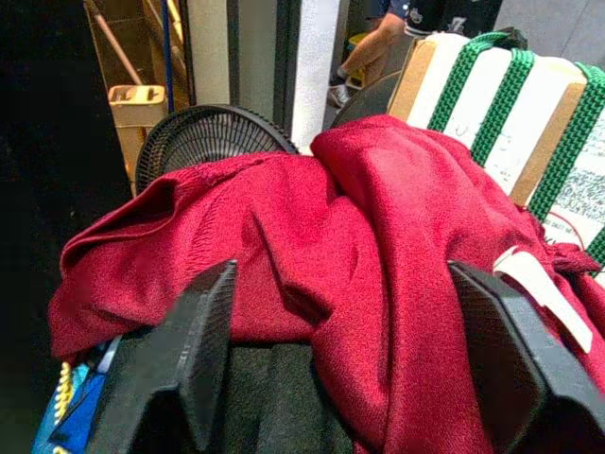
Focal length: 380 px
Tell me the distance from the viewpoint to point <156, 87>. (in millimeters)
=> 1252 mm
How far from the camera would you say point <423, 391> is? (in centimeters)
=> 9.0 cm
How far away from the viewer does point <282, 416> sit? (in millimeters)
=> 97 mm
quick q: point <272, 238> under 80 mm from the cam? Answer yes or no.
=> No
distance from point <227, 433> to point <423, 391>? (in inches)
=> 2.0 in
